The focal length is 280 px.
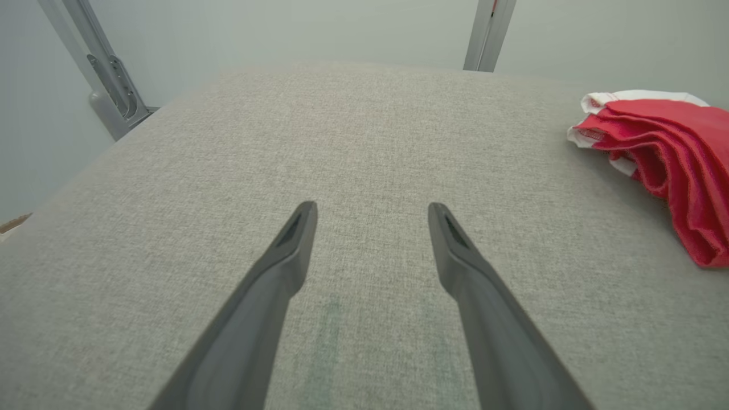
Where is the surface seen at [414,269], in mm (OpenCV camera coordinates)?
(27, 42, 154)

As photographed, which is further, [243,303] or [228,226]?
[228,226]

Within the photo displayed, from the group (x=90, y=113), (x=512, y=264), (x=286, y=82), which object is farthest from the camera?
(x=90, y=113)

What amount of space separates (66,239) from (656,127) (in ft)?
1.274

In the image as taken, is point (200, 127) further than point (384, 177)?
Yes

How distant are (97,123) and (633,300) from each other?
2.858 feet

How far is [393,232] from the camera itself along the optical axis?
0.170 m

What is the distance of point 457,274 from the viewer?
3.11 inches

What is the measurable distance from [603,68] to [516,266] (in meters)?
0.713

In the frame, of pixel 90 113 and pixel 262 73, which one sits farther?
pixel 90 113

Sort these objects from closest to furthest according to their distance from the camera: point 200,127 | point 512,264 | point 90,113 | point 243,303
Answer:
point 243,303
point 512,264
point 200,127
point 90,113

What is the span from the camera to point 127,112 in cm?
82.9

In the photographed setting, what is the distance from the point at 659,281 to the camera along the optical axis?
0.486 feet

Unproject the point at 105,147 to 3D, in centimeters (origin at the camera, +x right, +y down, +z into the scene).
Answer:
(-58.4, -10.3, 60.0)

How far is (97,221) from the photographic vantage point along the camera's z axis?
181 mm

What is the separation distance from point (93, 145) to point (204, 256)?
26.04 inches

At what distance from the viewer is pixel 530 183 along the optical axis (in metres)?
0.198

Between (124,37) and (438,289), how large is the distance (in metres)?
1.022

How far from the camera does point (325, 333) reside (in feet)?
0.437

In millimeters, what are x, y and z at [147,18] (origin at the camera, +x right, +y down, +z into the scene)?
(-559, -448, 685)

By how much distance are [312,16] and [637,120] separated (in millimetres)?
656

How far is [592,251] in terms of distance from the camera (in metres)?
0.161

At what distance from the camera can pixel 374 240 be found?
166 mm
